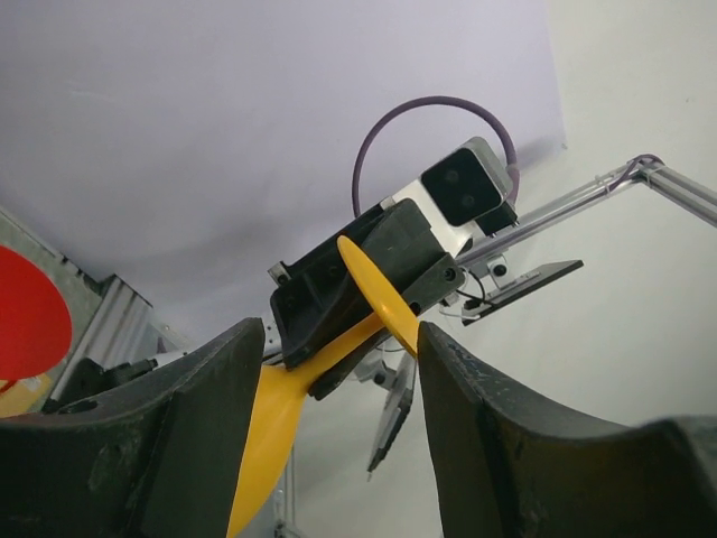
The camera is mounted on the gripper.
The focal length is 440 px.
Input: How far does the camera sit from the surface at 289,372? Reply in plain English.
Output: That's 18.8 centimetres.
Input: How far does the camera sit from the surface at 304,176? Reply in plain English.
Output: That's 75.9 centimetres.
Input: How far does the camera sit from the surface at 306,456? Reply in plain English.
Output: That's 133.1 centimetres.
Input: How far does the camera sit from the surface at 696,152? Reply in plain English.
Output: That's 95.0 centimetres.
